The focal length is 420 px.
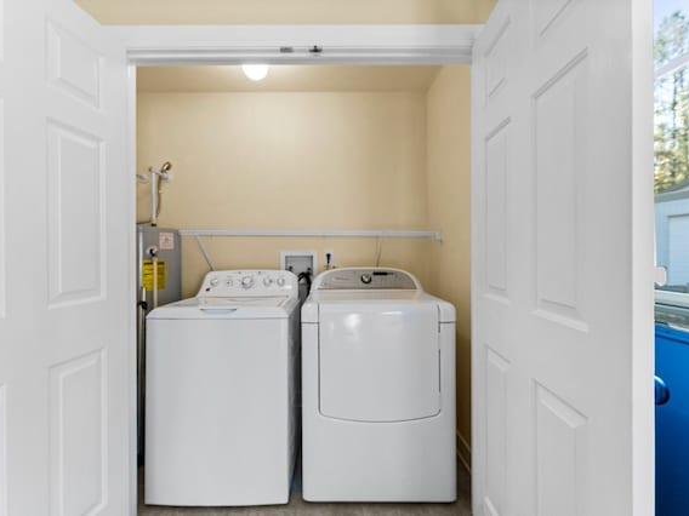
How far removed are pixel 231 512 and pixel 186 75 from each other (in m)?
2.45

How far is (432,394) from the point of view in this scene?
5.99 ft

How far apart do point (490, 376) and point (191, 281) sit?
2.16m

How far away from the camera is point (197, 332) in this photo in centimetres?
178

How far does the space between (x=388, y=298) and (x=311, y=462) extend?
2.73ft

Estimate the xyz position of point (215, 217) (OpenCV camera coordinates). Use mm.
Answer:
(-903, -283, 2885)

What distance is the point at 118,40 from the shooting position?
150 cm

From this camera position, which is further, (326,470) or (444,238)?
(444,238)

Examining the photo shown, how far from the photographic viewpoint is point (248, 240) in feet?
9.47

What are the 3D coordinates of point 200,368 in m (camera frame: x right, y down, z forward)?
(-0.62, 0.48, 1.77)

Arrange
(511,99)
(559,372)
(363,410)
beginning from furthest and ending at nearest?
(363,410) → (511,99) → (559,372)

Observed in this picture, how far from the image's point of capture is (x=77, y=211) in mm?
1263

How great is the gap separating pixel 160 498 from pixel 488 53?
85.7 inches

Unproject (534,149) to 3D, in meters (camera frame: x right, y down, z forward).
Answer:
(0.47, -0.27, 1.05)

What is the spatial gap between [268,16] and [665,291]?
175cm

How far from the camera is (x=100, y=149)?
1.39 meters

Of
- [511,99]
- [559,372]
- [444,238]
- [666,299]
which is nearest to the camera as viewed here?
[559,372]

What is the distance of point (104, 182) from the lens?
4.62 feet

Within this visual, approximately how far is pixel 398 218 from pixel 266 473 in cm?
180

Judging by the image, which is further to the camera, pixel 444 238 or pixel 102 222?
pixel 444 238

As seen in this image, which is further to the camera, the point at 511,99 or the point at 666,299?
the point at 666,299

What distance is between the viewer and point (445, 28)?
158cm

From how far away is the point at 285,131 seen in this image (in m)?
2.91
